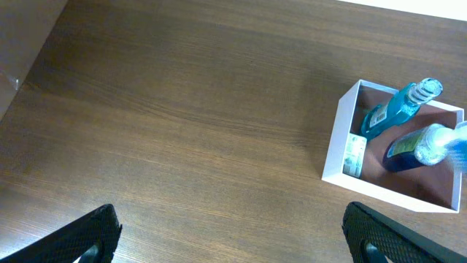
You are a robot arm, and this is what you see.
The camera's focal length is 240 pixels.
Along the tool's pointing axis, how far past the tip is the teal bottle? [millimeters] That'd be 309 mm.
Should the jaws be shifted right to match up with the teal bottle? True or false? True
